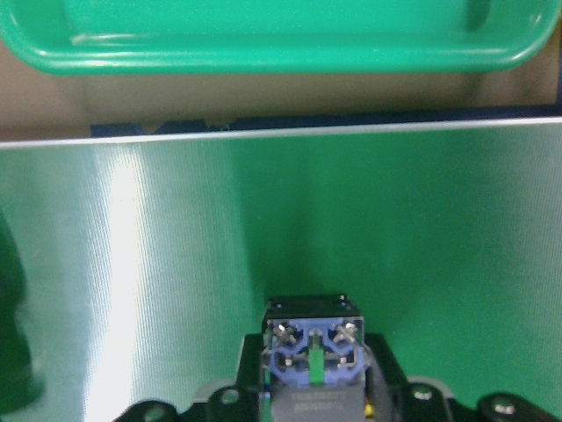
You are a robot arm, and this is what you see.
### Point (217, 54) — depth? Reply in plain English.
Close to 18.0 cm.

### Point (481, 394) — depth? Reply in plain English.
Close to 17.1 cm.

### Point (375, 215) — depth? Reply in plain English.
Close to 15.3 cm.

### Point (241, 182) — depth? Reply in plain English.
Close to 14.9 cm.

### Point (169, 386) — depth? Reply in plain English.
Close to 16.6 cm.

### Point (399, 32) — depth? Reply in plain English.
Close to 20.2 cm.

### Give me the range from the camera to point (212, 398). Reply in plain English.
Estimated at 11.1 cm.

